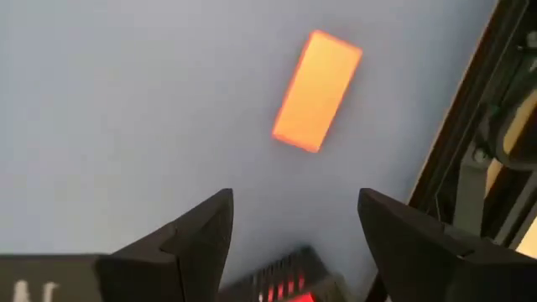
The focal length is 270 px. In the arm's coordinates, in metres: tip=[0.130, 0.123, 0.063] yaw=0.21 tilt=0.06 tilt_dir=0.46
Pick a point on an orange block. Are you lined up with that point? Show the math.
Orange block: pixel (316, 91)
Spot straight below the gripper: (279, 143)
Gap right in the image ≈ 0.019 m
Gap up in the image ≈ 0.035 m
Image right, in the arm's axes = (cos(yaw), sin(yaw)) = (cos(0.21), sin(0.21)) = (0.978, 0.208)
Image up, in the arm's axes = (-sin(yaw), cos(yaw)) = (-0.208, 0.978)
Move = gap right × image right + gap up × image up = 0.019 × (0.978, 0.208) + 0.035 × (-0.208, 0.978) = (0.011, 0.038) m
Goal = tip + move = (0.130, 0.123) + (0.011, 0.038) = (0.141, 0.161) m
Distance to move = √(0.011² + 0.038²) = 0.040 m
Lined up (within 0.02 m)? 0.040 ≥ 0.02, so no
